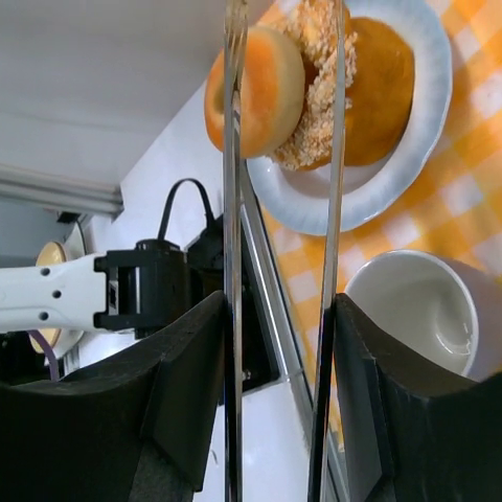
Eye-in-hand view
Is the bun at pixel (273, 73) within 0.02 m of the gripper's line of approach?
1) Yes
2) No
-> 1)
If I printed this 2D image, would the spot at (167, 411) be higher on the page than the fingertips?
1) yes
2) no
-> 2)
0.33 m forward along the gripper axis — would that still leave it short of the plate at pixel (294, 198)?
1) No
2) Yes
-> 1)
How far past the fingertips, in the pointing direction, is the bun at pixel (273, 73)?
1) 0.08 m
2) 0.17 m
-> 2)
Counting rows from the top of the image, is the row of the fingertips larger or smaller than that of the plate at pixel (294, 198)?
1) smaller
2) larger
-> 2)
